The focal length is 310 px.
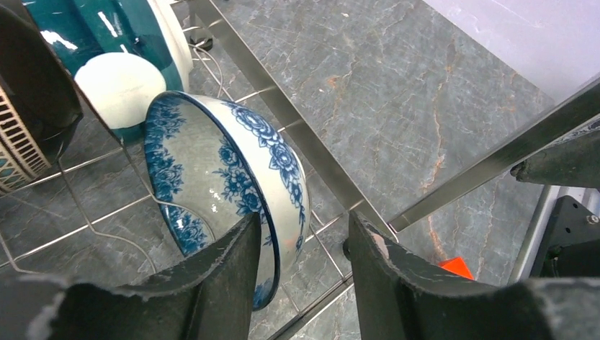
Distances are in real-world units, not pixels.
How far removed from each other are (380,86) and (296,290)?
0.821 feet

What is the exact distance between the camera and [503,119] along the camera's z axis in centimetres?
39.9

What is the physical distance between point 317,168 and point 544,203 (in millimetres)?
271

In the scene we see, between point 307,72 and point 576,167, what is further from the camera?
point 307,72

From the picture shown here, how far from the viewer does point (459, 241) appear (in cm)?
29.9

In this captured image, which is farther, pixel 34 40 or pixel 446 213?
pixel 446 213

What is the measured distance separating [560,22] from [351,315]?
1.550ft

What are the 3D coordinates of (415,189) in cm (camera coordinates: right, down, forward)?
(11.8, 1.9, 31.4)

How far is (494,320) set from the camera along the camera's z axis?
0.112ft

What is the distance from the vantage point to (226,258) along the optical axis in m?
0.083

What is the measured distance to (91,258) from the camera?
21.8cm

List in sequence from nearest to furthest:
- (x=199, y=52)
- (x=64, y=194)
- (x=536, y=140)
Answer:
(x=536, y=140) → (x=64, y=194) → (x=199, y=52)

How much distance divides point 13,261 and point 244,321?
0.668 ft

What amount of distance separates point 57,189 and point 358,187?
0.245m

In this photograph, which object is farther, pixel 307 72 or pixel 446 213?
pixel 307 72

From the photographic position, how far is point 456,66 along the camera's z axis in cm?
42.3

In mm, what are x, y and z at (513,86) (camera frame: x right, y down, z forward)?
(306, -119, 438)

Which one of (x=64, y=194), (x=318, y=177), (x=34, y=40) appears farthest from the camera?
(x=318, y=177)

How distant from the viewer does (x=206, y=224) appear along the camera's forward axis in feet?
0.674

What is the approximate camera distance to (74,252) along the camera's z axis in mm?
218

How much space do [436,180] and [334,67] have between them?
0.560ft

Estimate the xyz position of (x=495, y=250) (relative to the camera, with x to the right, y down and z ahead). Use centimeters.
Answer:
(19.5, 8.0, 30.5)

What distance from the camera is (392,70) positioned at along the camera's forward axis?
1.264 feet
